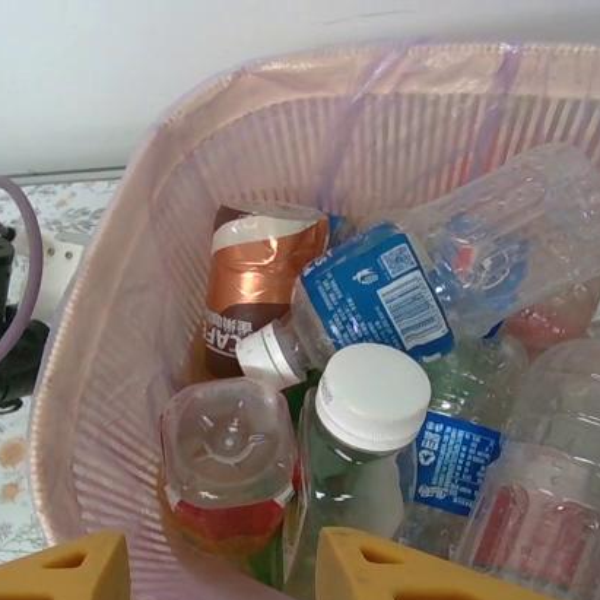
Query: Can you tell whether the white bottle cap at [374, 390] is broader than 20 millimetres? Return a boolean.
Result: True
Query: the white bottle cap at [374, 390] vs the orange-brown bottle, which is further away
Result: orange-brown bottle
